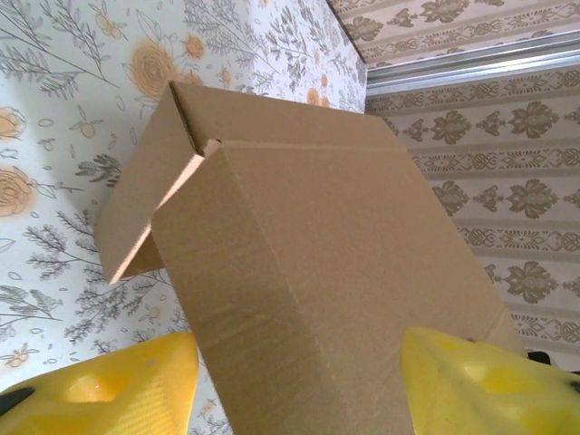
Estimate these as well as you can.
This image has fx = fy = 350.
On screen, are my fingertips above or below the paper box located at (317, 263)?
below
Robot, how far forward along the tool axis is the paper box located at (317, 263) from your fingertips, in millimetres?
about 47 millimeters
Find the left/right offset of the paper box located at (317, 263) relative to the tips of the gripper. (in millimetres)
8 millimeters right
